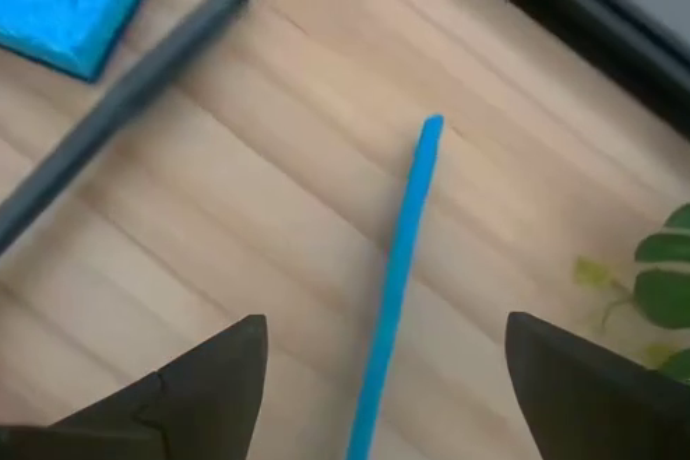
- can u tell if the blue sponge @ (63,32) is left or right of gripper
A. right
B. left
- B
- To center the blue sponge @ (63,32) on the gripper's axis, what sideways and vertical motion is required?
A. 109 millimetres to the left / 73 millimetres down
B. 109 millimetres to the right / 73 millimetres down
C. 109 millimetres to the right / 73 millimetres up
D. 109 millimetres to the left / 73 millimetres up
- D
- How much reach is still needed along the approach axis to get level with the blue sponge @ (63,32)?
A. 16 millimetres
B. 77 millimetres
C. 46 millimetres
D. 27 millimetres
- B
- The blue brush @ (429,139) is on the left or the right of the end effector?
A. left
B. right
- B
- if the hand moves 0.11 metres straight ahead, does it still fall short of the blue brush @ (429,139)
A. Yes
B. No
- B
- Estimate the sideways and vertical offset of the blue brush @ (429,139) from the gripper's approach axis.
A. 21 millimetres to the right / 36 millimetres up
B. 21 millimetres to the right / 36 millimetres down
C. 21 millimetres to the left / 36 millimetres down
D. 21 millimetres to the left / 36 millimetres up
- A
